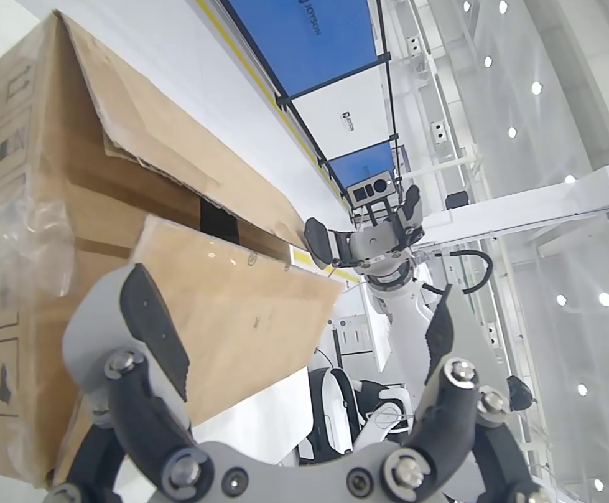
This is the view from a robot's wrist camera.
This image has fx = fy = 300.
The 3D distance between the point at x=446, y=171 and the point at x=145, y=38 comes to 5.9 m.
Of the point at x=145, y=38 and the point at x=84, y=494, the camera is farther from the point at x=145, y=38.
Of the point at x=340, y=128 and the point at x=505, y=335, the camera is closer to the point at x=340, y=128.
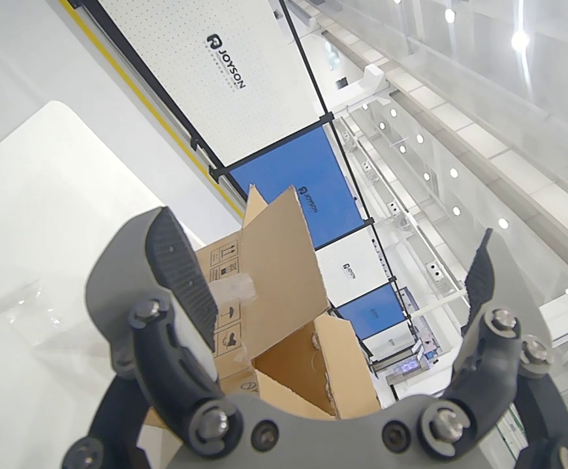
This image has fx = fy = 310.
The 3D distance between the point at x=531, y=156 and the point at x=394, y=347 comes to 4.4 m.
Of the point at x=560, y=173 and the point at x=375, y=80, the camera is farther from the point at x=375, y=80.
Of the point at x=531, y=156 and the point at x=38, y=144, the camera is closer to the point at x=38, y=144.
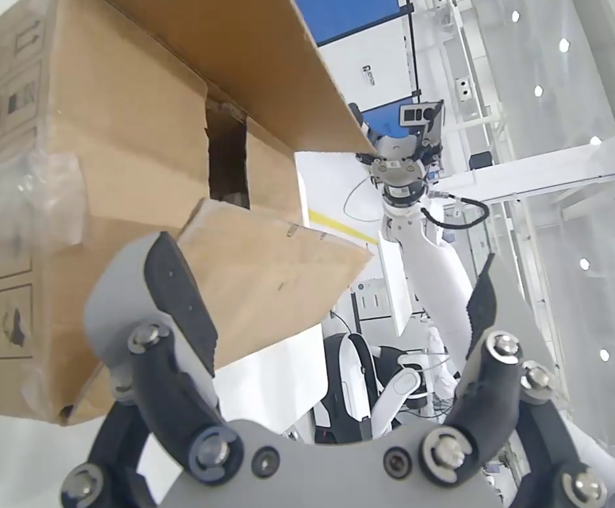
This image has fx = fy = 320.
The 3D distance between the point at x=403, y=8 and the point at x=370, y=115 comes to 1.5 m.
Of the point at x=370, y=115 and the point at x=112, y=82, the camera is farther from the point at x=370, y=115.
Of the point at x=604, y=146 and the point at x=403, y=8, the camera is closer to the point at x=403, y=8.
